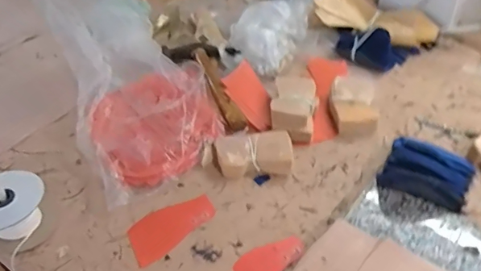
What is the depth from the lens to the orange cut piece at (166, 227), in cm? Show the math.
Edges: (132, 251), (209, 200)
Physical span across the view ≈ 11.5 cm
Span in the image = sqrt((209 - 132)^2 + (251 - 200)^2) = 92 px
Focal length ≈ 460 px
Depth = focal length * physical span / span in the image = 460 * 11.5 / 92 = 57.5 cm
